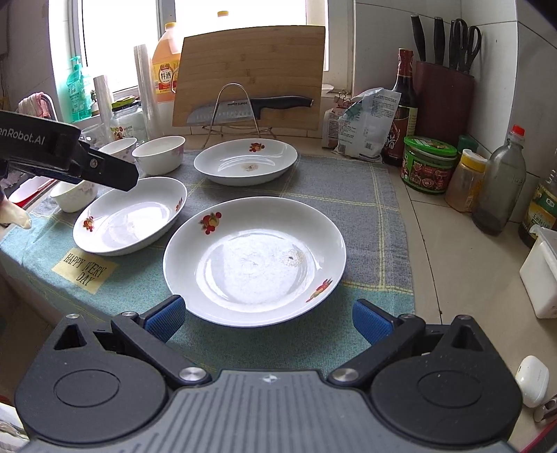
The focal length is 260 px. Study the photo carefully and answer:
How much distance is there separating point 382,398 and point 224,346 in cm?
17.8

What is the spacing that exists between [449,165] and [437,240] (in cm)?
15.6

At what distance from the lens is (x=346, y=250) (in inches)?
11.32

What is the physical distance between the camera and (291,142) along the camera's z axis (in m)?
0.576

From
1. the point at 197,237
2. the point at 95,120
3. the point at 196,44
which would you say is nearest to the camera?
the point at 197,237

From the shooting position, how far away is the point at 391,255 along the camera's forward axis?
27.3cm

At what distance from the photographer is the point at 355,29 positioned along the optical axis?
408 millimetres

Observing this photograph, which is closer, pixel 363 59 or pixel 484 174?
pixel 484 174

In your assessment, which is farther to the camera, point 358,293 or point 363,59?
point 363,59

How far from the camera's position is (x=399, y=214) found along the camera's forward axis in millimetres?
339

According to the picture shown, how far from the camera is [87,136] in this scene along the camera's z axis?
567mm

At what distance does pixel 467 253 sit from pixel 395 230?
0.112m

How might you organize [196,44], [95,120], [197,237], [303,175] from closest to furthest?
[197,237], [303,175], [196,44], [95,120]

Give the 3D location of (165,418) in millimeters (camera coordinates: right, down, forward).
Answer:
(-20, 35, 39)

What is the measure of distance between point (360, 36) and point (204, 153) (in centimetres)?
43.1

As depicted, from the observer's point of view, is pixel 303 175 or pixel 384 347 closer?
pixel 384 347

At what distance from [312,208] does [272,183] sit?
137mm

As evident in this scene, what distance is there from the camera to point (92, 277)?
0.264 metres

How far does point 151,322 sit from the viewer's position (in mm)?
97

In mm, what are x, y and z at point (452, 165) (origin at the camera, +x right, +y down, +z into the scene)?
(309, -123, 347)

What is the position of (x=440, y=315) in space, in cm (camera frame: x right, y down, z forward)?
(17.0, 7.7, 21.0)

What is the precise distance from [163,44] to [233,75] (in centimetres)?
28.0

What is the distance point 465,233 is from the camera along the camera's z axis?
0.304 meters
